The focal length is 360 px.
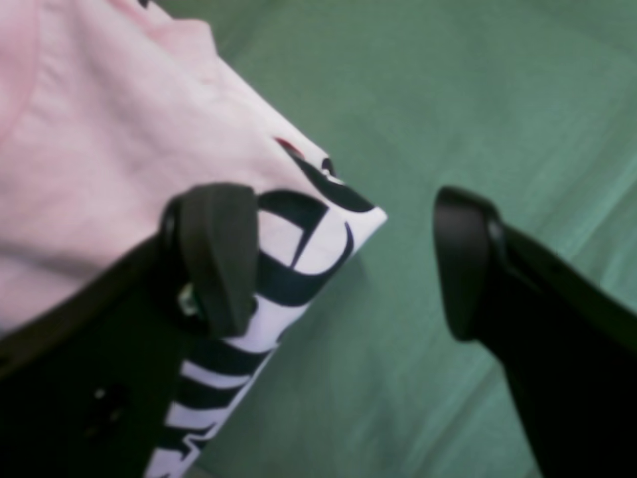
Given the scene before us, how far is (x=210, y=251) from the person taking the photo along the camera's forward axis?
0.252 feet

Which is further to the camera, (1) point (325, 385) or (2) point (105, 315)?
(1) point (325, 385)

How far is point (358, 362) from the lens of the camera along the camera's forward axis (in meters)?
0.209

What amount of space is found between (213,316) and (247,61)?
0.152m

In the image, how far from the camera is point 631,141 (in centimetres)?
23.0

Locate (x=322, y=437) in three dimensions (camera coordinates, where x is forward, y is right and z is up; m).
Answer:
(0.210, 0.003, -0.114)

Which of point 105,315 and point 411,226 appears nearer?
point 105,315

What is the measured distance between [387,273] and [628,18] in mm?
234

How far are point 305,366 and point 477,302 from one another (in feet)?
0.475

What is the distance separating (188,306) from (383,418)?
17.5cm

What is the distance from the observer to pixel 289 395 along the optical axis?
0.205 meters

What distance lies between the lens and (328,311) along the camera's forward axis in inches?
8.04

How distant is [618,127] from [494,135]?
95 mm

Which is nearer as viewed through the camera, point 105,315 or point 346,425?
point 105,315

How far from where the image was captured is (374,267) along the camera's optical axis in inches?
8.15

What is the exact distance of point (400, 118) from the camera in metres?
0.204

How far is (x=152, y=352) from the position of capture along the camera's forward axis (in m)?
0.076

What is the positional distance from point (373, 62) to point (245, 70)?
6.9 centimetres

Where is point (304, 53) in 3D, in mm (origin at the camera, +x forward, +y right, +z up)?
(194, -7, 98)

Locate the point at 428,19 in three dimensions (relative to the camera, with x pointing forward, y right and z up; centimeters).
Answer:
(20.3, 6.3, 12.5)

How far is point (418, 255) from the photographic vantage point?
211 mm
